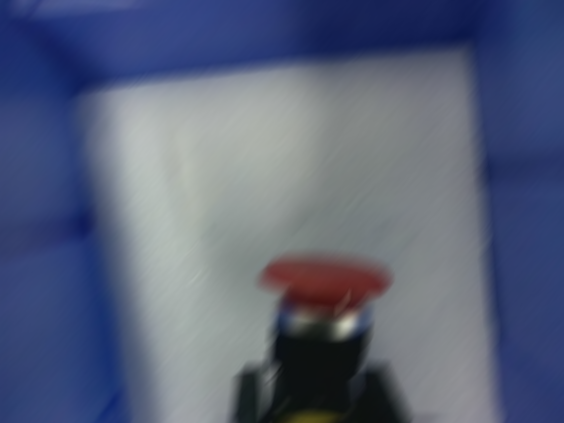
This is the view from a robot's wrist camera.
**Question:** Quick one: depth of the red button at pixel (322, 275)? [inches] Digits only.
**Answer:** 6

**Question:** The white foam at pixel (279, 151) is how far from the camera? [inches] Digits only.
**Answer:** 9

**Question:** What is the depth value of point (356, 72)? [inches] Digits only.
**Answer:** 9

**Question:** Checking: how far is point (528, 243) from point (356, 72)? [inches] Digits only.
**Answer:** 4

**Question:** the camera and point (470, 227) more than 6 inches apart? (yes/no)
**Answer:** Yes

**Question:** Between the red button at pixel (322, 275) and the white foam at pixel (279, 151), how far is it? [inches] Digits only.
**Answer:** 4

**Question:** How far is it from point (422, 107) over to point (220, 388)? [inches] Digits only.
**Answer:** 6

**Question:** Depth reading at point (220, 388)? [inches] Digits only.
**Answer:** 9

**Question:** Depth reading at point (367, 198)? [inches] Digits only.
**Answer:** 9

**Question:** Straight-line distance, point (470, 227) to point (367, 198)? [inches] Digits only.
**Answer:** 2

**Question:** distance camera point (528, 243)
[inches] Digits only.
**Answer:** 8

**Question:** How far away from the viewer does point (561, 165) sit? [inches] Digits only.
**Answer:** 7

